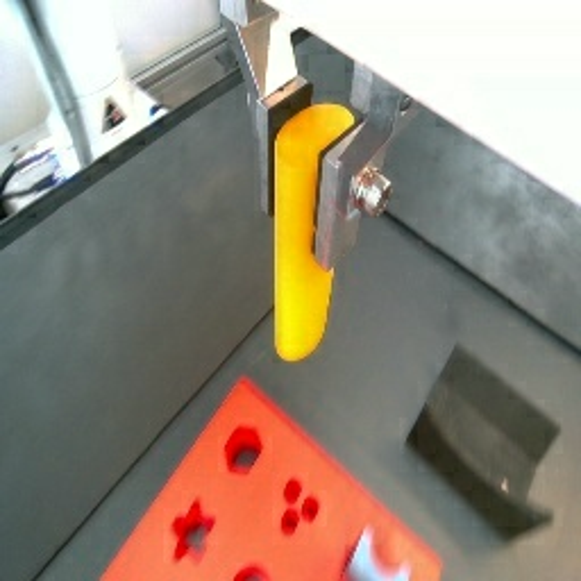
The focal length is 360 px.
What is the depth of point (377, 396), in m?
0.429
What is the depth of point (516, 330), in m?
0.471
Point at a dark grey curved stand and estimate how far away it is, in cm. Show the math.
Location: (489, 443)
Edge pixels: (454, 484), (530, 406)
Size in the image = sqrt((530 - 454)^2 + (484 - 406)^2) = 109 px
Actual size ≈ 11.2 cm
Distance from the camera = focal length * actual size / size in the image = 360 * 11.2 / 109 = 37.0 cm
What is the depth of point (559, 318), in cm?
45.6
